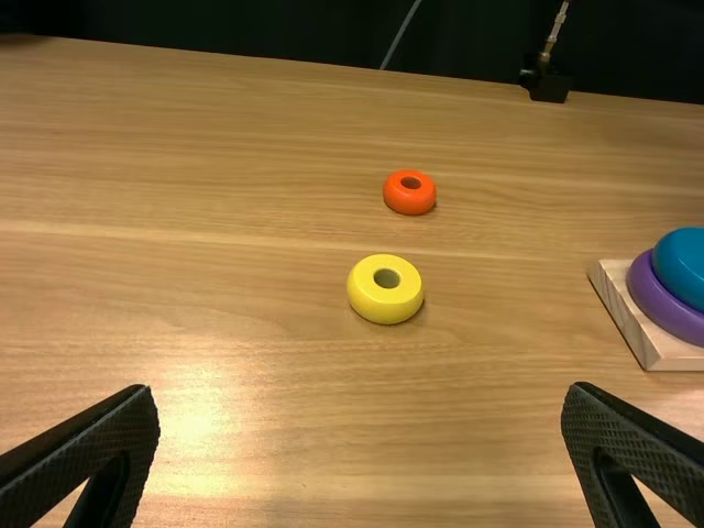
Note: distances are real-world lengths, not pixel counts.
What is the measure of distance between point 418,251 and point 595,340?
0.130 m

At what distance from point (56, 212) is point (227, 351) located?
6.98 inches

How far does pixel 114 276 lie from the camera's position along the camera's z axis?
0.268 m

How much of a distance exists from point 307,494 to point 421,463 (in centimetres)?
5.6

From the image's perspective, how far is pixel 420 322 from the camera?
0.268m

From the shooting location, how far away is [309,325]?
257 mm

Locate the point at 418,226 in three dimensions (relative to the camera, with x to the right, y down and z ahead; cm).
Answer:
(4.9, -2.8, 33.7)

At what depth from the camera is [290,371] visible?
0.767ft

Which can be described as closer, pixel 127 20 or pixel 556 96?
pixel 556 96

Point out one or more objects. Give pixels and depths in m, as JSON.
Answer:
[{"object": "table", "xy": [193, 422], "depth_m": 0.207}]

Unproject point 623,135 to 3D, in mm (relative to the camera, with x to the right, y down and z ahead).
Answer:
(317, -149, 505)

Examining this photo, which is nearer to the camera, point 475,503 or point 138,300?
point 475,503

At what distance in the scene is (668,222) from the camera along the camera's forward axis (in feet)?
1.250

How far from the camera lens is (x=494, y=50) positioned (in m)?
0.636

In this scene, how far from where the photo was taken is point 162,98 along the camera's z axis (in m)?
0.444

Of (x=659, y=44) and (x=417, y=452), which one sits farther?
(x=659, y=44)

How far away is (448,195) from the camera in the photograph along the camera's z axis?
1.223 feet

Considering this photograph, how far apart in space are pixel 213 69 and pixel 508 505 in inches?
20.44
